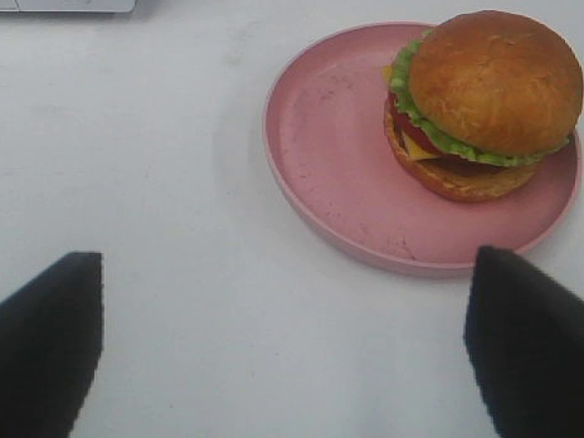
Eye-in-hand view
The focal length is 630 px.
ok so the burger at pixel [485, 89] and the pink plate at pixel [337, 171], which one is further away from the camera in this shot pink plate
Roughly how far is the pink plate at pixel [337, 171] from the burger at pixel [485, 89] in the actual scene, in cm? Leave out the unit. 11.5
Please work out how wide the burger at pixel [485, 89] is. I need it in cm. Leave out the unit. 12.0
